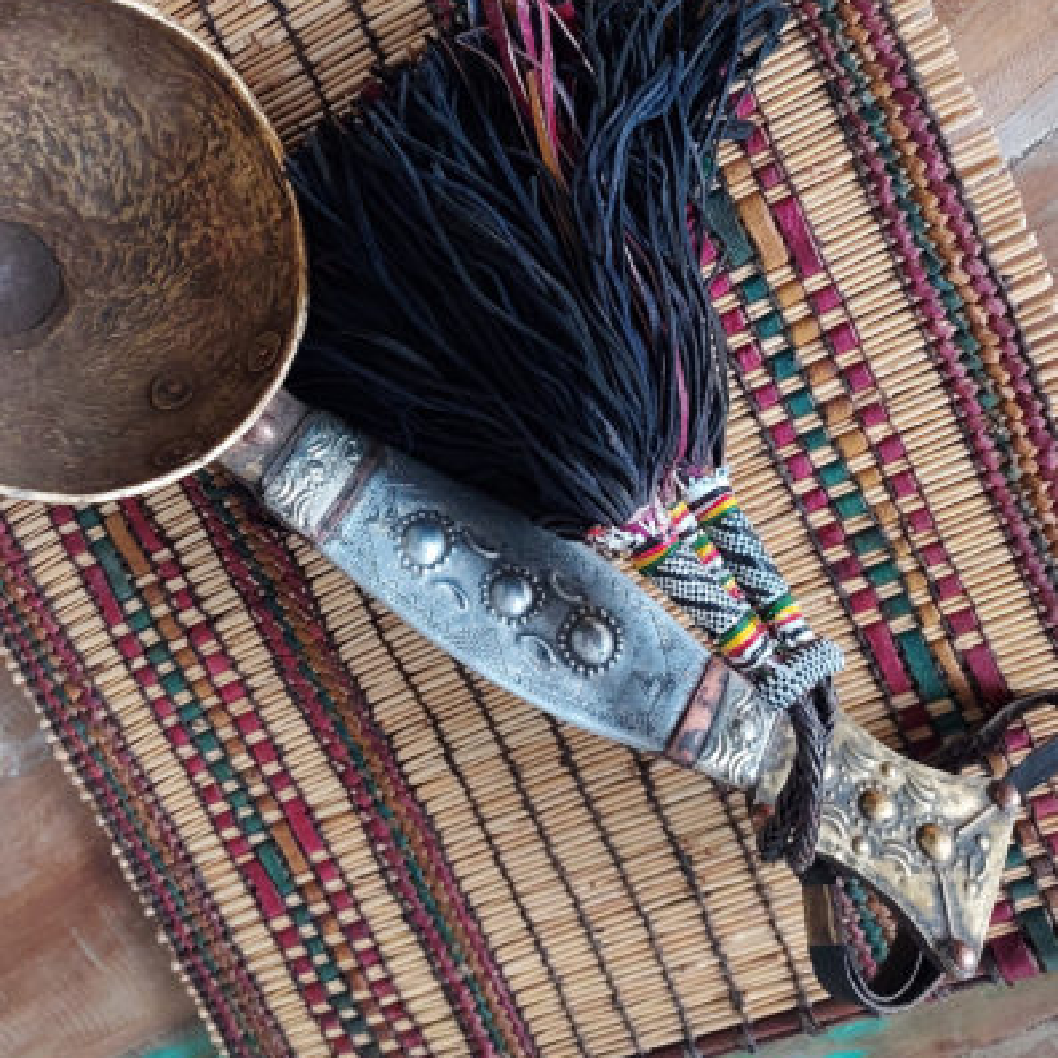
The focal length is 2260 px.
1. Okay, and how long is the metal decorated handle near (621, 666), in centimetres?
24.9 centimetres
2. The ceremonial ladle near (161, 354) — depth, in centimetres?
65.4 centimetres
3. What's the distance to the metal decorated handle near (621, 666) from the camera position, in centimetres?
63.9 centimetres
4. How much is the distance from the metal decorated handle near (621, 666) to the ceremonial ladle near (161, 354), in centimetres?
16.0 centimetres
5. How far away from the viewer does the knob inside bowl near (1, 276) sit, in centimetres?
64.8 centimetres
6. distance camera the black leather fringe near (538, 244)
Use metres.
0.624 metres
